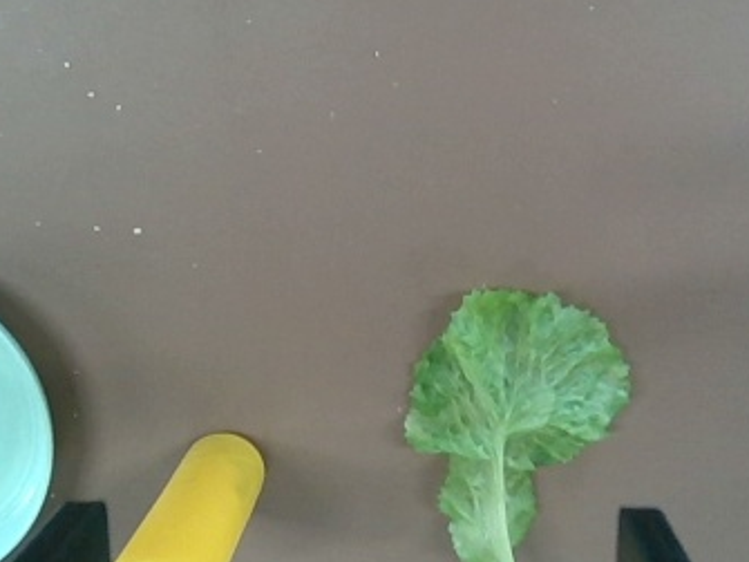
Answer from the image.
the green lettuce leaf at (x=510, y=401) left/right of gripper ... right
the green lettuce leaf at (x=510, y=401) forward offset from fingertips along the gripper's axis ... 29.9 cm
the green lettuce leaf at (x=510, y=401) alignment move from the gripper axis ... 5.8 cm to the right, 7.8 cm down
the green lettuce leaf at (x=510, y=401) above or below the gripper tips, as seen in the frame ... above
